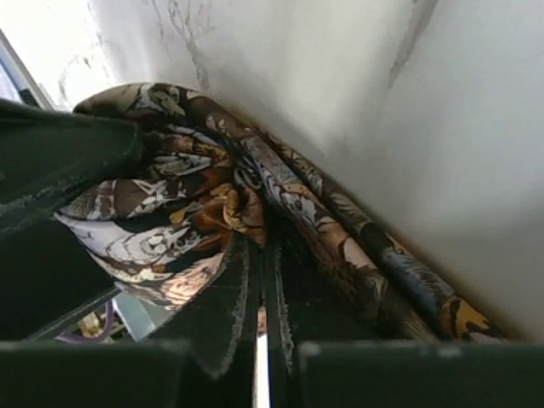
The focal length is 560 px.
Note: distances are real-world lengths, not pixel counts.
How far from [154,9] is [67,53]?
0.523 feet

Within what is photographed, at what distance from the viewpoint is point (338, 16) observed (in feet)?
0.287

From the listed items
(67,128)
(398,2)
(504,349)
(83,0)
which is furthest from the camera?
(83,0)

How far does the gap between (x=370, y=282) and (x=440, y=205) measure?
2.1 centimetres

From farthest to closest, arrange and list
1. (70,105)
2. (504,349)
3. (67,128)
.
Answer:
(70,105) → (67,128) → (504,349)

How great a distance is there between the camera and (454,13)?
2.67 inches

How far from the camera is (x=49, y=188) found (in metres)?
0.130

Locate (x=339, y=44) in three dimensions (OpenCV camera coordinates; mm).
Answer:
(11, -27, 91)

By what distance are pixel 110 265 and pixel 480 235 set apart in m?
0.100

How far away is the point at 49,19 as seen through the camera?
0.293 m

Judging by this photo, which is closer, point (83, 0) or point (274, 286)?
point (274, 286)

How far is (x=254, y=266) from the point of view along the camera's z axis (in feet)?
0.380

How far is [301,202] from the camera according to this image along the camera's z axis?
0.116 metres

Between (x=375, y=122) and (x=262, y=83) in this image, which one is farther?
(x=262, y=83)

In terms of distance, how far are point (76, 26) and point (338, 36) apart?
19.1cm

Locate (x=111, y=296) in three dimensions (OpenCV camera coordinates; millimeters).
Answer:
(-49, 28, 174)

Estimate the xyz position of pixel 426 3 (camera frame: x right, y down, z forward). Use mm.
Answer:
(20, -26, 71)

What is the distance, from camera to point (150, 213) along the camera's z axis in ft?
0.448

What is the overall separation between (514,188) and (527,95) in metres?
0.014

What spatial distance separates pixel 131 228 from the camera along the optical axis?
5.40 inches

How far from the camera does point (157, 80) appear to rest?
7.24 inches

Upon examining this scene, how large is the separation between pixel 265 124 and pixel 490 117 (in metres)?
0.066

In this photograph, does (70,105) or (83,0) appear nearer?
(83,0)
